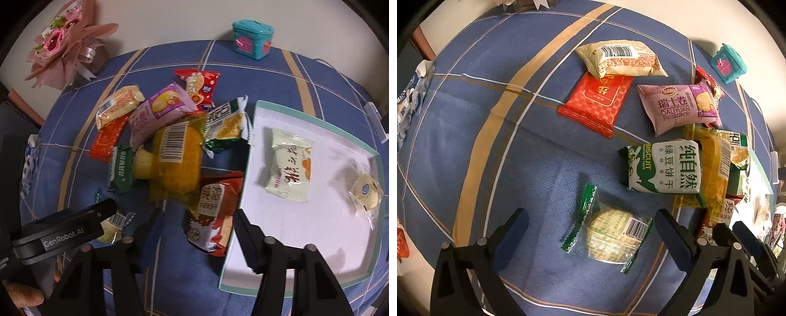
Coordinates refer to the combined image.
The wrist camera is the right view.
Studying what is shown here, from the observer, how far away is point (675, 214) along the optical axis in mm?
141

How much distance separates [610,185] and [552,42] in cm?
21.8

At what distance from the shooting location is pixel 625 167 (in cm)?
14.2

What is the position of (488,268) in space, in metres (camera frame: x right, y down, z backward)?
(-0.046, 0.045, -0.043)

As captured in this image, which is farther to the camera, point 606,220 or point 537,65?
point 537,65

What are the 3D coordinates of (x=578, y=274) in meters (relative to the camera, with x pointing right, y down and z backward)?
(-0.013, 0.107, -0.121)

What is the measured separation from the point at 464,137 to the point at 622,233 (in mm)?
197

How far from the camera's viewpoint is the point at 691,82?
0.18 meters

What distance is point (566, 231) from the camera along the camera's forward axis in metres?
0.13

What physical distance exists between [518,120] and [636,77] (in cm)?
15.1

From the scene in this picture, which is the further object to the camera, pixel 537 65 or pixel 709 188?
pixel 537 65

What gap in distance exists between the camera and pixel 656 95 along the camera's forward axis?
0.441 ft

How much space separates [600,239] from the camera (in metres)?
0.11

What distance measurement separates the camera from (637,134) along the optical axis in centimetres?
14.9

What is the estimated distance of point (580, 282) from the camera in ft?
0.39

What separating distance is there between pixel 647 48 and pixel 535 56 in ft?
0.47
